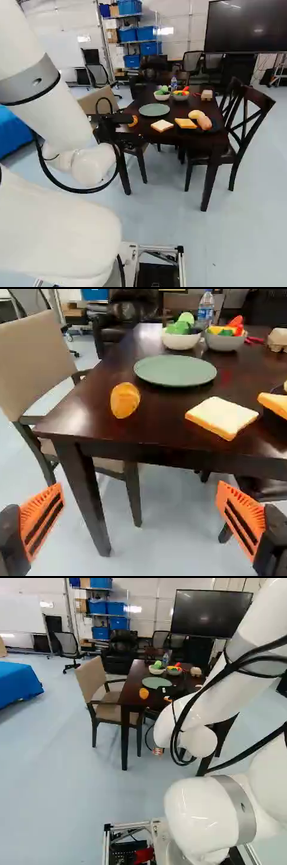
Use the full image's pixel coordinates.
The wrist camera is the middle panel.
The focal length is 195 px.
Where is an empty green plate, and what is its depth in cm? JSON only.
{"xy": [175, 372], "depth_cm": 61.2}
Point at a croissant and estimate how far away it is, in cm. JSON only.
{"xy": [126, 399], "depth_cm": 42.1}
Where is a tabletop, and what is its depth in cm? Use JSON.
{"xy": [115, 434], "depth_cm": 38.2}
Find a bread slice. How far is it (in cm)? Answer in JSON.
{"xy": [223, 417], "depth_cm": 39.4}
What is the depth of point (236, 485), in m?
1.124
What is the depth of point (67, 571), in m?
0.849
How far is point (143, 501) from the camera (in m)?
1.094
